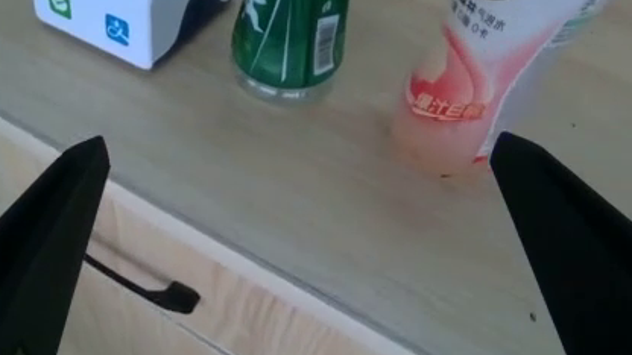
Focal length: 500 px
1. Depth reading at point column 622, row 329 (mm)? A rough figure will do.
89
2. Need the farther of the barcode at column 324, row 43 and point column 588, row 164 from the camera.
point column 588, row 164
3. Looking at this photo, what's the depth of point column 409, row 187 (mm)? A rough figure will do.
298
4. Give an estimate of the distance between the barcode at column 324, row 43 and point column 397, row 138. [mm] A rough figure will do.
72
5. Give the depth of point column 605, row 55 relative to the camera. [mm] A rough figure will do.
407
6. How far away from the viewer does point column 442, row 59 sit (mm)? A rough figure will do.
244
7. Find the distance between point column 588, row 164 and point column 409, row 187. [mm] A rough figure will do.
127
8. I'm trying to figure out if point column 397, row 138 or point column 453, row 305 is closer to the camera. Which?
point column 453, row 305
